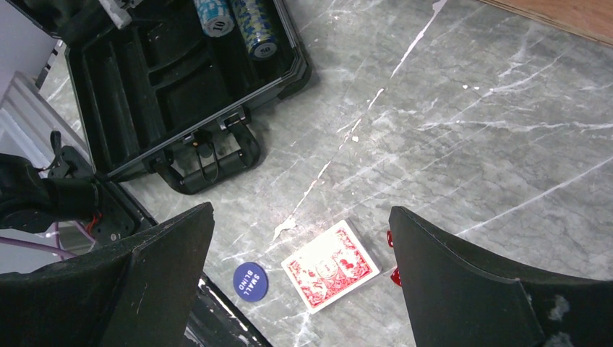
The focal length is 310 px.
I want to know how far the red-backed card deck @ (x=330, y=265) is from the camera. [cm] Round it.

33cm

